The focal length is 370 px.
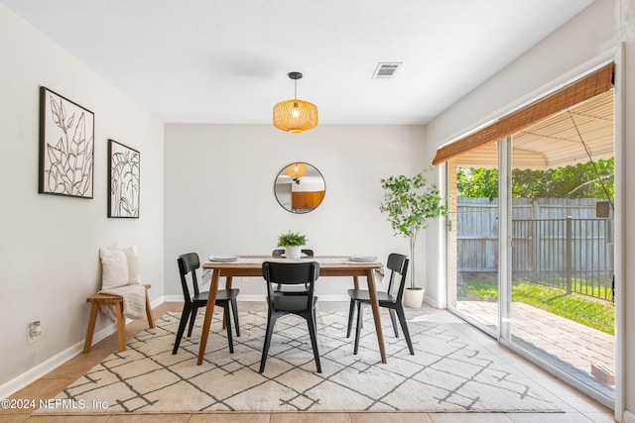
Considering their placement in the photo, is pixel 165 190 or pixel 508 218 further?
pixel 165 190

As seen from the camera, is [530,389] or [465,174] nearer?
[530,389]

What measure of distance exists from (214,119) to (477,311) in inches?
155

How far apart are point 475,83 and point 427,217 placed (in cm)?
164

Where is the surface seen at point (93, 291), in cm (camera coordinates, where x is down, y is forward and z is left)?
(71, 332, 199)

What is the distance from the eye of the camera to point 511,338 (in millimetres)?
3246

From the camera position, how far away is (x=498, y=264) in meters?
3.41

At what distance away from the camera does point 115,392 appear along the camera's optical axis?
7.84 feet

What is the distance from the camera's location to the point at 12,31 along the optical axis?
243 cm

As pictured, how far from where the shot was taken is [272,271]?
2697 millimetres

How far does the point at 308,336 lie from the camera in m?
3.52

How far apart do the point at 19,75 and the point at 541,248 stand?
12.9 ft

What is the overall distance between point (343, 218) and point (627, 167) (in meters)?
3.44

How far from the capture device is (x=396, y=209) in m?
4.82

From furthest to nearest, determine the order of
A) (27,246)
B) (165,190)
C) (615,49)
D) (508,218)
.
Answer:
1. (165,190)
2. (508,218)
3. (27,246)
4. (615,49)

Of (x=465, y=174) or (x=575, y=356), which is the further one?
(x=465, y=174)

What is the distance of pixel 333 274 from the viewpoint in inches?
121

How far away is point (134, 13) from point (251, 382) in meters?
2.55

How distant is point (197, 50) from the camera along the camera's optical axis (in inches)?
116

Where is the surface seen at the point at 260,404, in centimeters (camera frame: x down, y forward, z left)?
(116, 224, 34)

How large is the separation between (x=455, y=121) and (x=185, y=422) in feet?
12.7

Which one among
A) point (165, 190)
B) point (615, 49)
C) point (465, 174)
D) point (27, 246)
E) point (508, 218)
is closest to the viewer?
point (615, 49)

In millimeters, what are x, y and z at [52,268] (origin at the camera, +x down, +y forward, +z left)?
(432, 2803, 1991)
